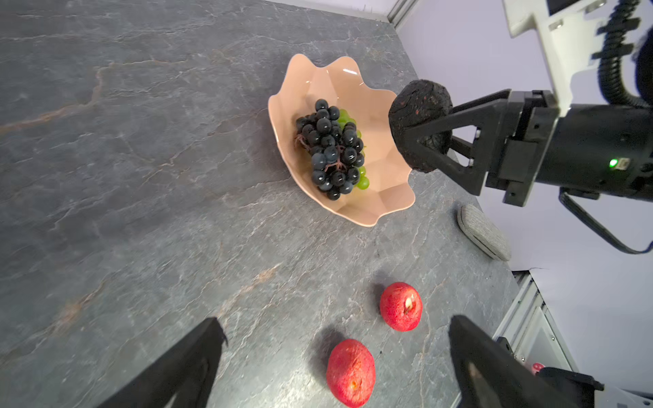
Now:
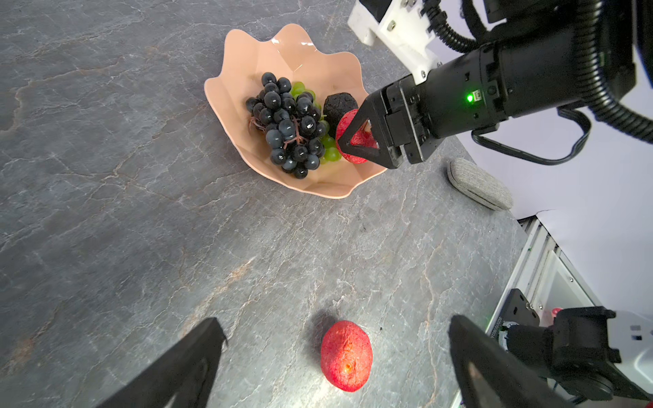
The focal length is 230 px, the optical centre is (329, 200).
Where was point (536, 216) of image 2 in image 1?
[528, 271]
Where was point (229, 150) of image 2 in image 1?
[271, 159]
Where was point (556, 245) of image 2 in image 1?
[543, 302]
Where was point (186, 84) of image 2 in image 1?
[243, 90]
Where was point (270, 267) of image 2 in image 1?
[292, 275]
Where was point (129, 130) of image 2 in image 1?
[188, 124]
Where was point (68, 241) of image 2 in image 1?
[123, 218]
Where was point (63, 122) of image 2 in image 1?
[133, 106]
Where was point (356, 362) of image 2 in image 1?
[362, 381]
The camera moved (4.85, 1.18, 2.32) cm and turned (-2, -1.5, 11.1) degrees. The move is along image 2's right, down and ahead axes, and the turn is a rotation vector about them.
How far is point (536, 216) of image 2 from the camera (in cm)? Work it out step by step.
Same point in image 1: (528, 271)
Lens distortion: small
Corrected for the turn = (528, 271) rotated by (2, 1.5, -11.1) degrees = (547, 223)
Shift in x = 547 − 536 = 11 px
Pixels from centre = 547 − 329 = 218 px
Depth = (focal length × move right − pixels from centre × move ahead) / shift = (230 × 4.85 − 218 × 2.32) / 11 = (1115.5 − 505.76) / 11 = 609.74 / 11 = 55.4 cm
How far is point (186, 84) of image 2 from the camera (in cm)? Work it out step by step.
Same point in image 1: (243, 90)
Lens distortion: small, but non-square pixels can throw off triangulation
Depth ≈ 31.1 cm
